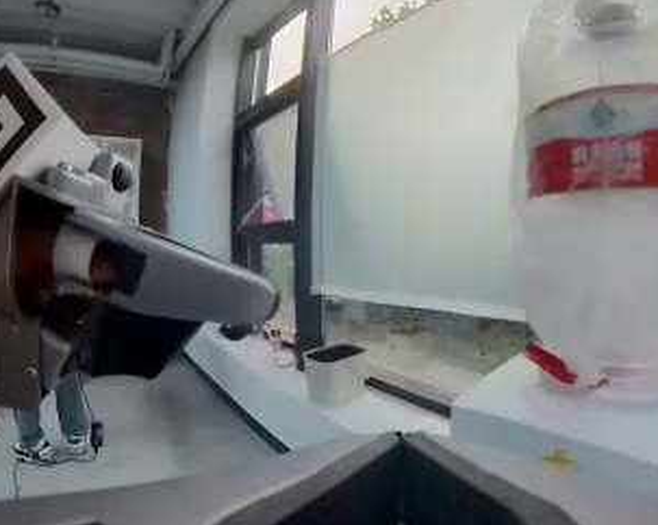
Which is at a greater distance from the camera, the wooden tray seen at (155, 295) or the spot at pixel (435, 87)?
not in the image
